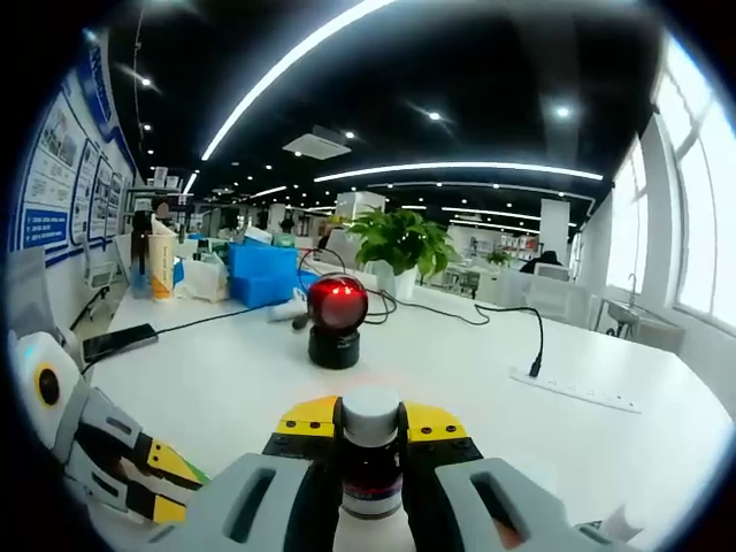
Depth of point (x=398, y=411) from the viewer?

9.4 centimetres.

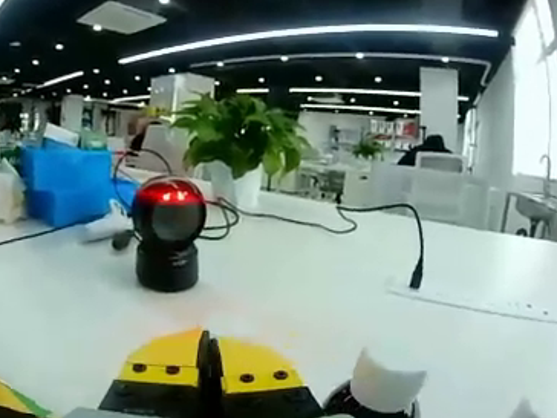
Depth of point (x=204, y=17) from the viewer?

372.9 centimetres.

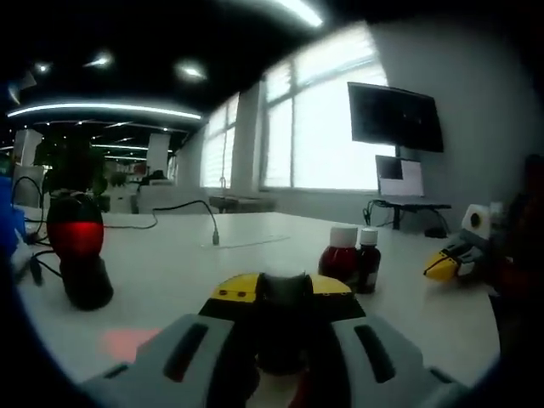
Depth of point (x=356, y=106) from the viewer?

93.5 centimetres.

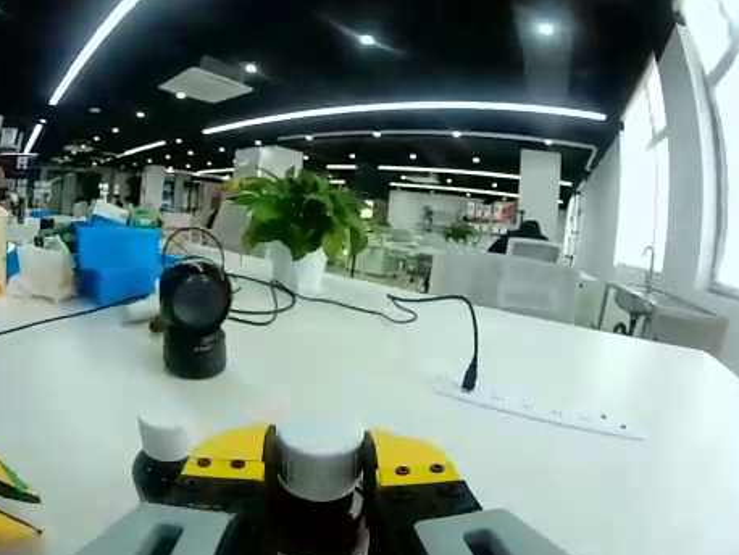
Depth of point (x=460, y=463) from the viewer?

27.5 centimetres.

